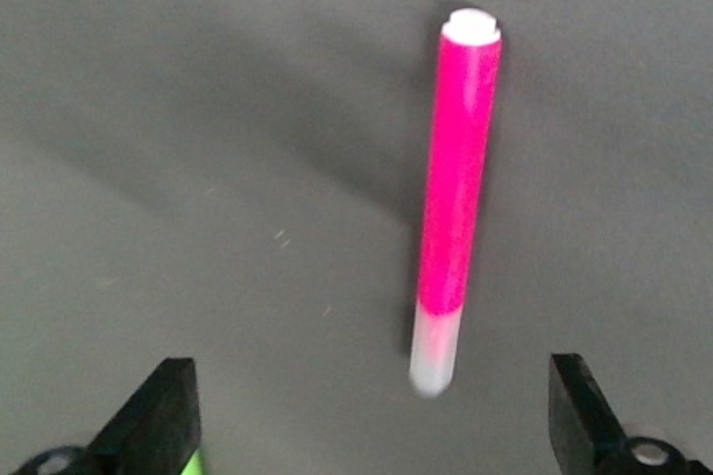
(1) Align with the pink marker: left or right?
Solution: right
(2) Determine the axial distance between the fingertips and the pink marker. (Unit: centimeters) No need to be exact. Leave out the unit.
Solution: 3
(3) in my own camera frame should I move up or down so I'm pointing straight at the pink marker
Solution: up
